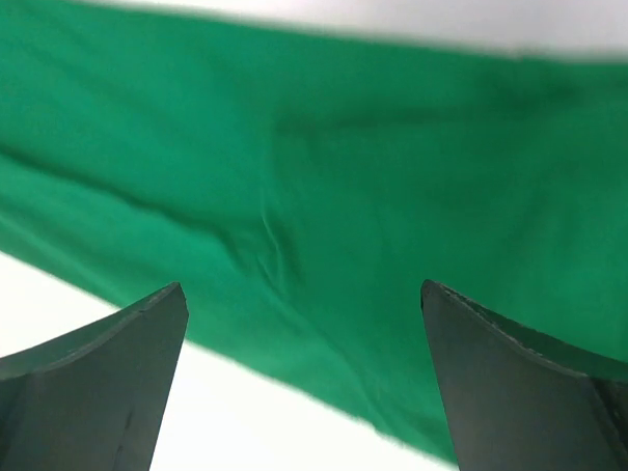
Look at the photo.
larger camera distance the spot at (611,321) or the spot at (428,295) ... The spot at (611,321).
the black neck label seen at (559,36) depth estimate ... Not in view.
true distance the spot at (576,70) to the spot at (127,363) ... 20.9 centimeters.
